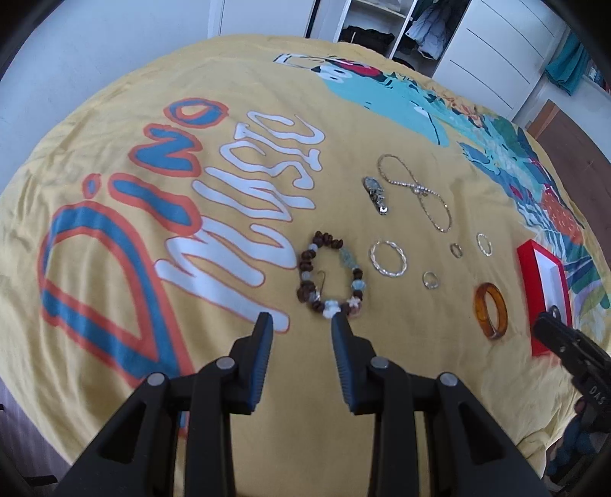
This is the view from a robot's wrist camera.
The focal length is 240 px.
From where the camera sits, does point (264,450) lie nearer than the yellow dinosaur bedspread near (237,161)?
=> Yes.
Measure how far point (330,169) and point (264,450) are from each other. (Unit: cm)
=> 28.0 cm.
Is distance camera to point (231,371) smaller than 4.8 cm?
=> No.
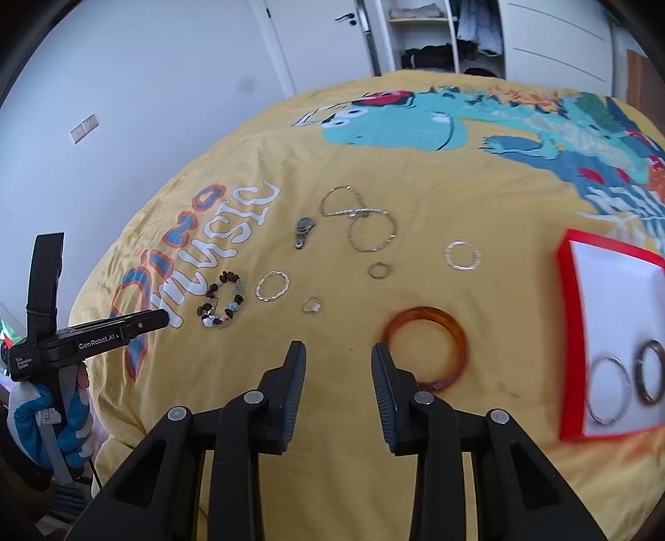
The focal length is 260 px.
From where the camera sits, does point (213,100) lie nearer than point (281,288)?
=> No.
Measure how far point (213,100) and point (281,288) are from each other. (Unit: cm)
=> 186.5 cm.
Is distance camera to point (197,119) smaller than 300 cm?
=> Yes.
